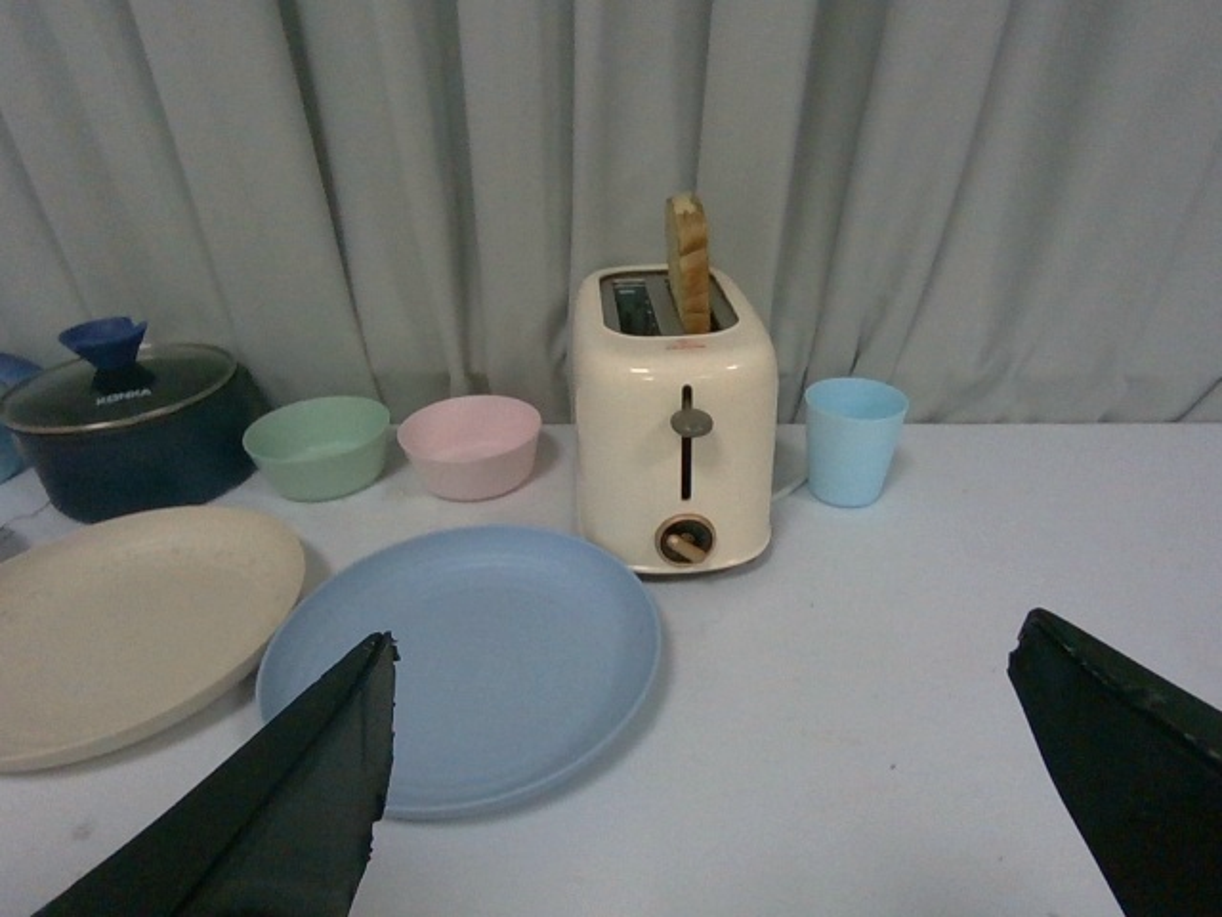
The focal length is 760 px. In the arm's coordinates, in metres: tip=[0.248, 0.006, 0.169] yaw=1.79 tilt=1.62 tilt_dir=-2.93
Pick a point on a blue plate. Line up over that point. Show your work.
Blue plate: at (468, 660)
Where the gripper would land: below the image
Offset right in the image ≈ -0.100 m
Offset up in the image ≈ 0.272 m
Image right, in the arm's axes = (cos(yaw), sin(yaw)) = (cos(1.79), sin(1.79)) = (-0.217, 0.976)
Image up, in the arm's axes = (-sin(yaw), cos(yaw)) = (-0.976, -0.217)
Move = offset right × image right + offset up × image up = -0.100 × (-0.217, 0.976) + 0.272 × (-0.976, -0.217) = (-0.244, -0.157) m
Target = tip + move = (0.248, 0.006) + (-0.244, -0.157) = (0.004, -0.151) m
Distance to move = √((-0.244)² + (-0.157)²) = 0.290 m
Lined up already (within 0.02 m)? 0.290 ≥ 0.02, so no
